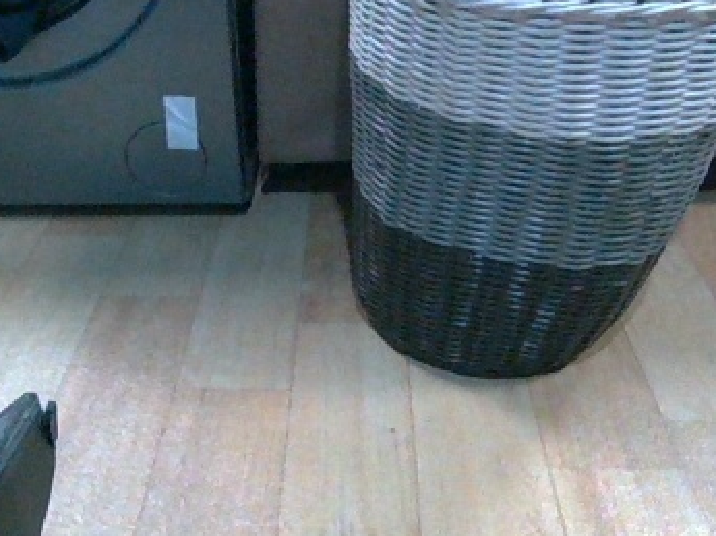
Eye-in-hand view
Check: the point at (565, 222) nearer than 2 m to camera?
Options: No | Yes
Yes
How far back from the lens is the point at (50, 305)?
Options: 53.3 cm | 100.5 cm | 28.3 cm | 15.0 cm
100.5 cm
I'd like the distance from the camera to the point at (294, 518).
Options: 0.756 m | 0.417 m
0.756 m
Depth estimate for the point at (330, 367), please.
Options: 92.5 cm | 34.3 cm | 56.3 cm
92.5 cm
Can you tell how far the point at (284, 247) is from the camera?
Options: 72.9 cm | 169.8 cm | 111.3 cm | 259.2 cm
111.3 cm
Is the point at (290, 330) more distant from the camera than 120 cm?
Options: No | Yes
No
